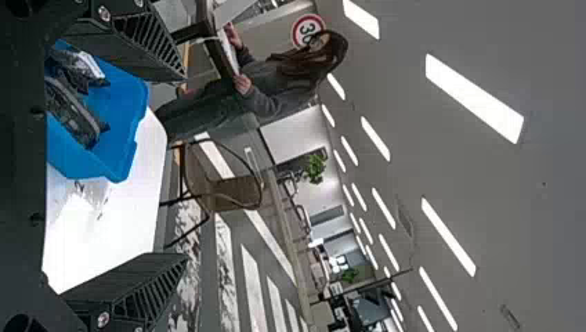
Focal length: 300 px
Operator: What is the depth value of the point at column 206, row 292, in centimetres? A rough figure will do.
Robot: 242 centimetres
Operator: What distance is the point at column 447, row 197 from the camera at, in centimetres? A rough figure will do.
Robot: 379 centimetres
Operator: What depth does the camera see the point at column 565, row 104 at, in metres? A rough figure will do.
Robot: 1.85 metres
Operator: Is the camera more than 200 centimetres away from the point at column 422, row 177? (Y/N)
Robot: Y
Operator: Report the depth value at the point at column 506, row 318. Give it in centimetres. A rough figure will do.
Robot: 336 centimetres
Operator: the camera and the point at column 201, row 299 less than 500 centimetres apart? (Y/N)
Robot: Y
